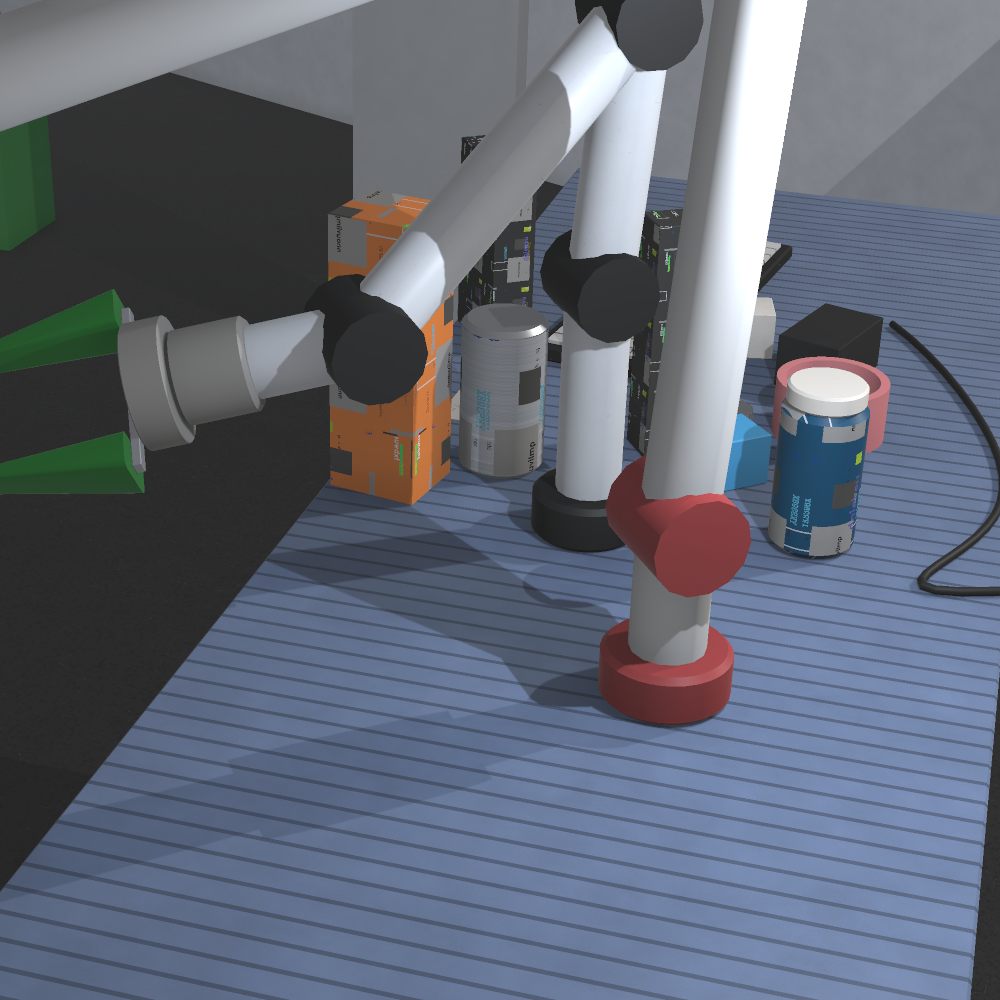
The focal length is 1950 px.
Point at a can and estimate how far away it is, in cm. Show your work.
Position in the image: (503, 390)
Edges: (501, 478), (505, 303)
Size in pixels = sqrt((505 - 501)^2 + (478 - 303)^2) = 175 px
Actual size ≈ 13.4 cm
Distance = focal length * actual size / size in pixels = 1950 * 13.4 / 175 = 149.3 cm
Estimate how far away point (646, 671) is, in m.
1.202
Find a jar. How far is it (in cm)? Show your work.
Position in the image: (819, 462)
Edges: (809, 558), (830, 368)
Size in pixels = sqrt((830 - 809)^2 + (558 - 368)^2) = 191 px
Actual size ≈ 13.6 cm
Distance = focal length * actual size / size in pixels = 1950 * 13.6 / 191 = 138.8 cm
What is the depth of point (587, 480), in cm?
139.5
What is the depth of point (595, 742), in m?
1.193
